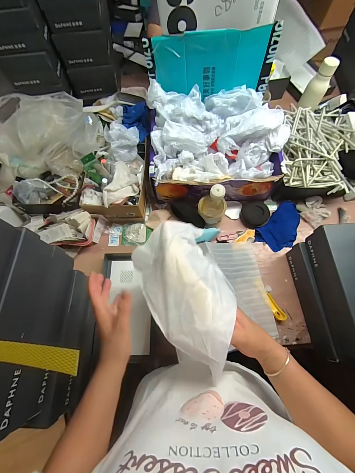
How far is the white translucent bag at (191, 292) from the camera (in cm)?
39.0
